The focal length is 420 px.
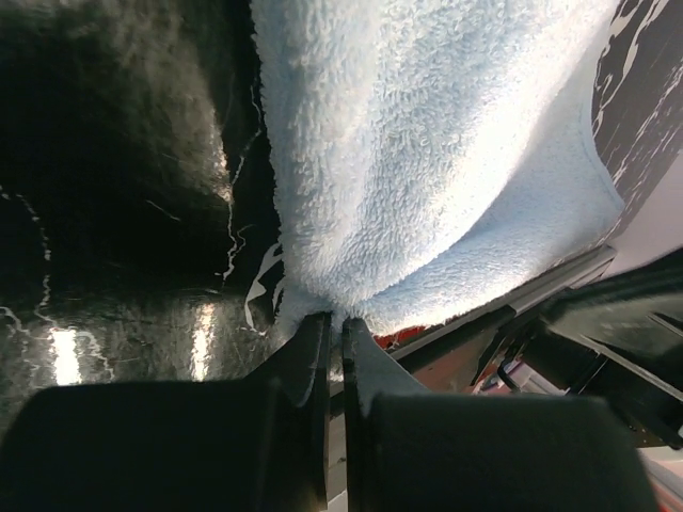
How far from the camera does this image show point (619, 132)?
1.001ft

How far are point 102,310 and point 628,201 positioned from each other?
551mm

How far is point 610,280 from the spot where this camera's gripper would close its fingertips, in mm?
108

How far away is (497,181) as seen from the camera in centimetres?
16.5

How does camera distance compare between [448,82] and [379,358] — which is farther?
[448,82]

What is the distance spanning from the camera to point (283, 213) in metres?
0.115

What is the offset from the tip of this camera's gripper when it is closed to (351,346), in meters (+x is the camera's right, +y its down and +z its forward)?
(0.004, 0.002, -0.048)

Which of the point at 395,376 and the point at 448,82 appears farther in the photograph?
the point at 448,82

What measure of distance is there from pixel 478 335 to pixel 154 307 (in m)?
0.296

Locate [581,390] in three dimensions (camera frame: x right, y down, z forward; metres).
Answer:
(0.233, 0.128, 0.403)

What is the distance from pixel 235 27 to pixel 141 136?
0.029 m

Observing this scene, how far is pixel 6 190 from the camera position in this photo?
2.91 inches

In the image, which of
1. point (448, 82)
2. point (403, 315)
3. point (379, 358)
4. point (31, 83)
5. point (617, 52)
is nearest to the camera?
point (31, 83)

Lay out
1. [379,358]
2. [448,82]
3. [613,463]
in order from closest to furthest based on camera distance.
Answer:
[613,463]
[379,358]
[448,82]

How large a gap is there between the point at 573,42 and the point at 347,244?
0.382ft

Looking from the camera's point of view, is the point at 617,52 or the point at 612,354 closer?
the point at 612,354

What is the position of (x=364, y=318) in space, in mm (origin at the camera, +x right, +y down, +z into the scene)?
(7, 19, 136)

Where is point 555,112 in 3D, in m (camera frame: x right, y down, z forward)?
(0.092, -0.064, 0.178)

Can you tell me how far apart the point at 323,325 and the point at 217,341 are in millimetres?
42

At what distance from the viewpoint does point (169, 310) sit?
11.5cm

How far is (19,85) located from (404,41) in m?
0.083

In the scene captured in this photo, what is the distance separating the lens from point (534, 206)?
0.635 feet

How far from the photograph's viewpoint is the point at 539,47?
0.459 ft

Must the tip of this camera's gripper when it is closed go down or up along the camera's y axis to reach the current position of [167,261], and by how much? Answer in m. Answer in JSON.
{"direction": "up", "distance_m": 0.019}

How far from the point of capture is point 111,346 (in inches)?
4.26

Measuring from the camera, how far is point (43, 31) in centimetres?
6.5

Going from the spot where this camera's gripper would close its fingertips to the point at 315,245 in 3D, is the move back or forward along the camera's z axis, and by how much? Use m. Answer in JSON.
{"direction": "back", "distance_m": 0.032}
